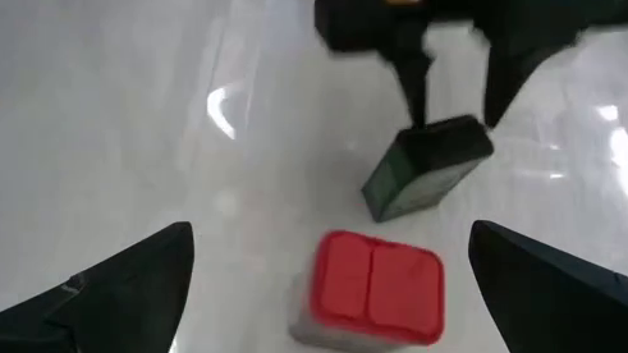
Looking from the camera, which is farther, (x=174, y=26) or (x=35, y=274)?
(x=174, y=26)

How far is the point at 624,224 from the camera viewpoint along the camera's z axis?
1.148ft

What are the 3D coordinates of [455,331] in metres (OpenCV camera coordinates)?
(0.095, 0.104, 0.281)

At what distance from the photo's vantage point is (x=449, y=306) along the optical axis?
0.289 m

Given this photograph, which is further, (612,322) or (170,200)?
(170,200)

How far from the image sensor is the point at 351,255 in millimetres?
207

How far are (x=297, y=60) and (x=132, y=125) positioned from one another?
15.1cm

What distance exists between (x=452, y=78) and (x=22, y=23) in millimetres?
377

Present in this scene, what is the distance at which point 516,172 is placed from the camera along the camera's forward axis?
0.355 metres

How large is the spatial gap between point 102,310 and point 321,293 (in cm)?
14.0

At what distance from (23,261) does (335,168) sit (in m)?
0.218

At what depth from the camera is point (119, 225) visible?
10.71 inches

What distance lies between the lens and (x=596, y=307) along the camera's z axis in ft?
0.229

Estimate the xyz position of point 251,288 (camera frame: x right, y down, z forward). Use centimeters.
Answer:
(-4.1, 7.2, 27.0)

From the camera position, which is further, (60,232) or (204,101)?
(204,101)

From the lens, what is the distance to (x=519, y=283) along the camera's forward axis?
0.291 feet

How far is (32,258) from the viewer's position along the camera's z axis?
9.94 inches

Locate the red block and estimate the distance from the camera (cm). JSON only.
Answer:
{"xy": [368, 290], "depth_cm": 20.0}
